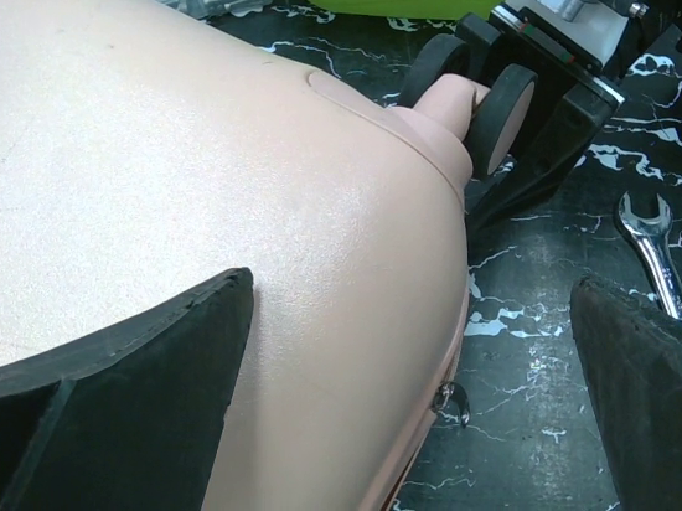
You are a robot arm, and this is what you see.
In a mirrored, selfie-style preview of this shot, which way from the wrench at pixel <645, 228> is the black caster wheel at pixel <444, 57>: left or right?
right
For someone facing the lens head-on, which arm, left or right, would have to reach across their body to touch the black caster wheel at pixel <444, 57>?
right
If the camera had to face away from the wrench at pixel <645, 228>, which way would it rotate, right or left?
left
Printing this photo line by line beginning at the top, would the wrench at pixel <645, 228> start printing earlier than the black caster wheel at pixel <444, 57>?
no
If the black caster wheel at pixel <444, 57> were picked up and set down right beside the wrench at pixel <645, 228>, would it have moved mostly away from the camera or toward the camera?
away from the camera
